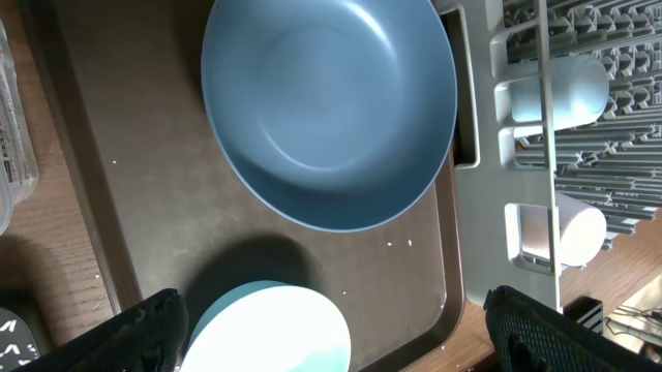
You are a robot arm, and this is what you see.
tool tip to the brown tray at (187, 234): 17.2 cm
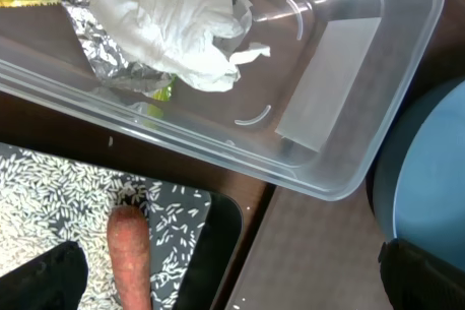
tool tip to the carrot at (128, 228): 13.4 cm
